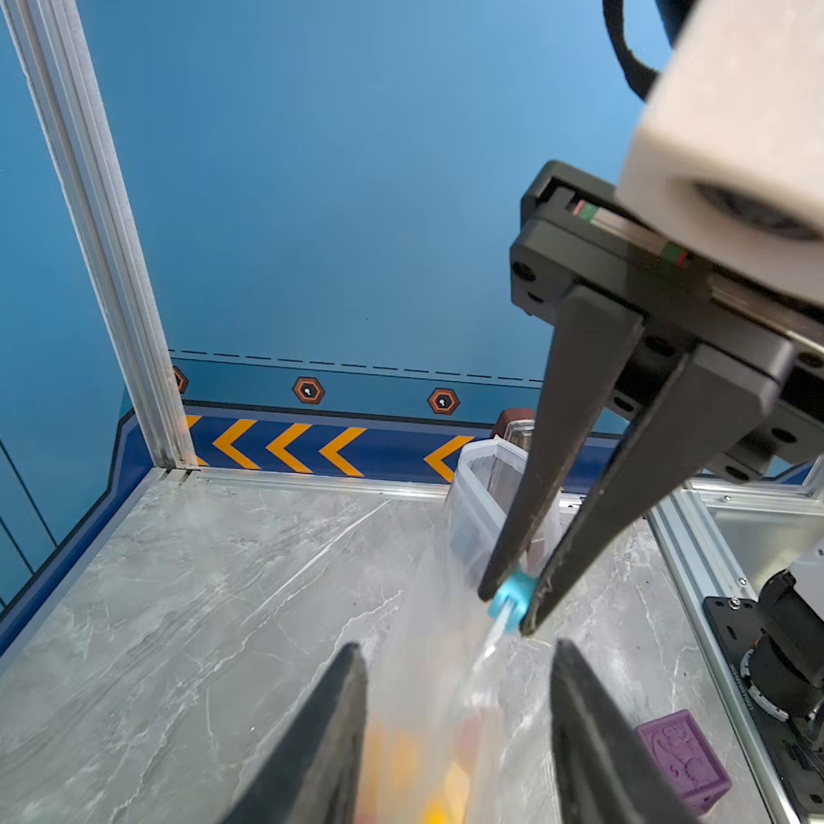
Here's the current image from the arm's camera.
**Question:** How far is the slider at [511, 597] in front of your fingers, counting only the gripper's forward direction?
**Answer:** 0.9 inches

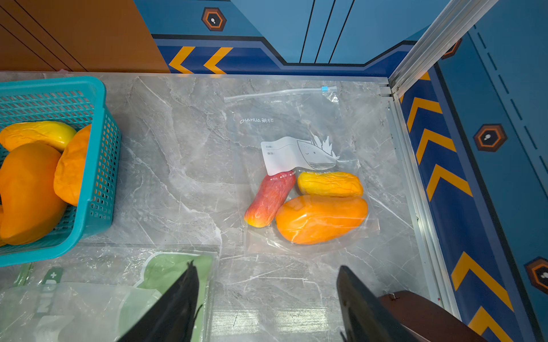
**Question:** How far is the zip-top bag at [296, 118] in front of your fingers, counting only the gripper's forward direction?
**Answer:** 14.9 inches

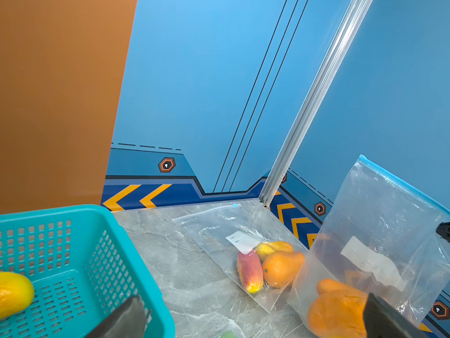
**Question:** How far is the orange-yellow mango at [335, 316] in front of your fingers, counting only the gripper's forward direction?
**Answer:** 7.3 inches

